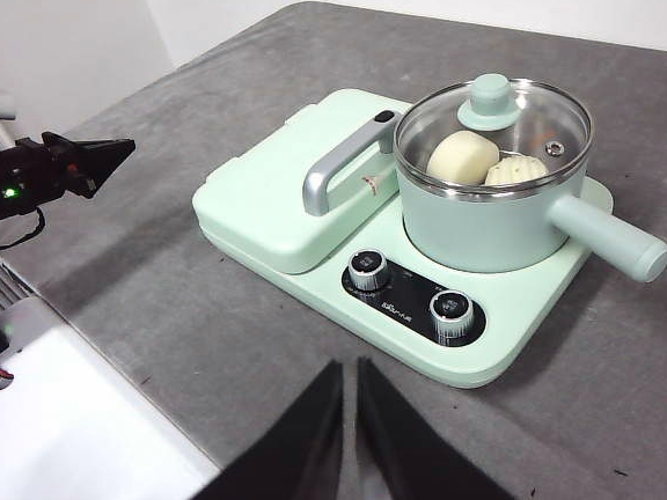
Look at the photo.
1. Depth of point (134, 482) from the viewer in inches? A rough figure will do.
17 in.
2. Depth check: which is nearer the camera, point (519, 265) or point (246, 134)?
Point (519, 265).
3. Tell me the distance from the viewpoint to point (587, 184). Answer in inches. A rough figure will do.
19 in.
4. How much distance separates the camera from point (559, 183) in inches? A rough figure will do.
15 in.
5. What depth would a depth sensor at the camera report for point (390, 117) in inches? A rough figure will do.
20 in.
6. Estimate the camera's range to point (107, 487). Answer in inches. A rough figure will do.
17 in.
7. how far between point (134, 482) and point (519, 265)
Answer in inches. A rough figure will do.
14 in.
